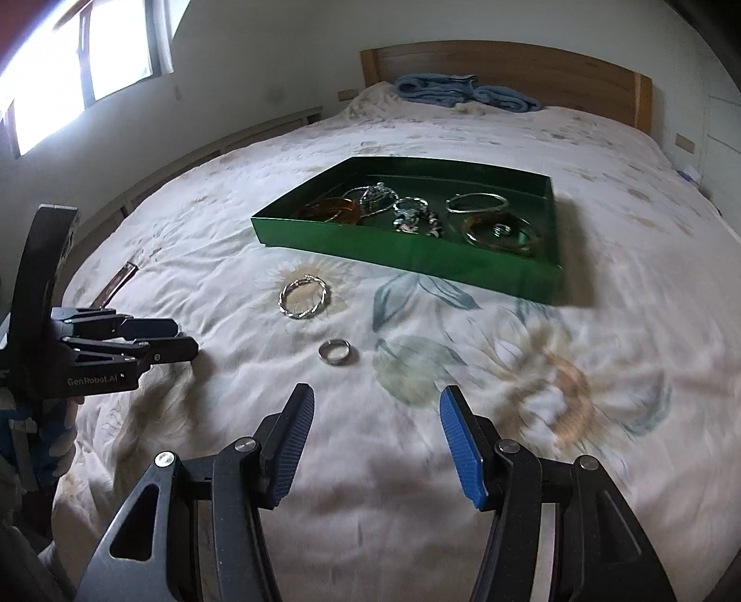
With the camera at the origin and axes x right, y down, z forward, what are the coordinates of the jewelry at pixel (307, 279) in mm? (-58, -30, 232)
